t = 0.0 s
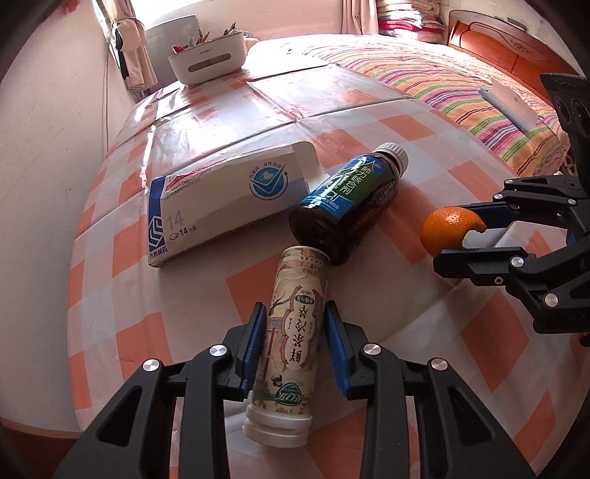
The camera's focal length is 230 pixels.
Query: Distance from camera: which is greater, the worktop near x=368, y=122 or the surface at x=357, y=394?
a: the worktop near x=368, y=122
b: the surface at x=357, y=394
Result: a
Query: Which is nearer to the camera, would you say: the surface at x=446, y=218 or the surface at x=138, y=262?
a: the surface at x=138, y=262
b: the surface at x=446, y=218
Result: b
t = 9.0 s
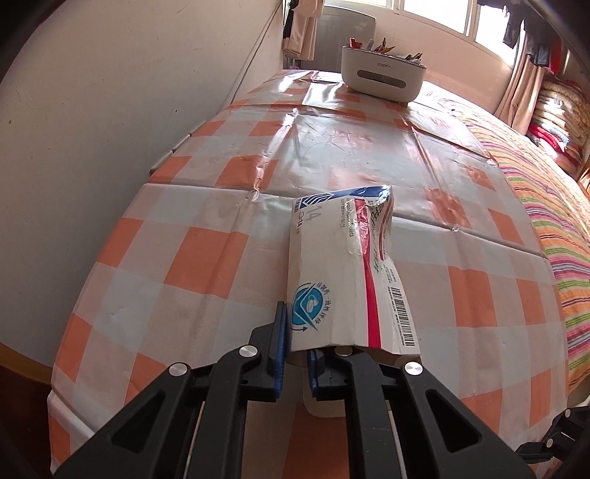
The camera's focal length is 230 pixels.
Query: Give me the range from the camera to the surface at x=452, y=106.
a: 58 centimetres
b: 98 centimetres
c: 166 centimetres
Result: a
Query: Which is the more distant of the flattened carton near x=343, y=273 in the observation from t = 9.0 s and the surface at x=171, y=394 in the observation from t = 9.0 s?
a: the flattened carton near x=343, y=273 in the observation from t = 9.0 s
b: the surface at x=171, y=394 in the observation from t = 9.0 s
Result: a
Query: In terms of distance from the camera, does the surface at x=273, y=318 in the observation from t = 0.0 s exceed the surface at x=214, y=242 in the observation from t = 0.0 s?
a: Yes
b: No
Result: b
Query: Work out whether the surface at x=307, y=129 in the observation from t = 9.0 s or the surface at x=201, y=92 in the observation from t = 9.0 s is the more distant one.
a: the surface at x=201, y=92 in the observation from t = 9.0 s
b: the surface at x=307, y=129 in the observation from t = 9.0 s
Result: a
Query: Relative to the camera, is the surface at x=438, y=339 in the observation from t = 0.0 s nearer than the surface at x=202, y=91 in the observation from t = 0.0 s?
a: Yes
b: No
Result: a
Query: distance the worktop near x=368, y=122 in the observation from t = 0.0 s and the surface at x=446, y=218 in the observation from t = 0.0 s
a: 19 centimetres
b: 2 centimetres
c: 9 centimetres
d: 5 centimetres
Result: a
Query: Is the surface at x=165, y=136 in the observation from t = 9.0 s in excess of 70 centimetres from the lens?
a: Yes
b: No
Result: b
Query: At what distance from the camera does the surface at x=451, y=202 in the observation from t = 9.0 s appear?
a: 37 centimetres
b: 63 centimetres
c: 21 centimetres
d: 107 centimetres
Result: c
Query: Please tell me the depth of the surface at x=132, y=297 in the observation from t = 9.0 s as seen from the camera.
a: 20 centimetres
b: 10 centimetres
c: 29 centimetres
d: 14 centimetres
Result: d
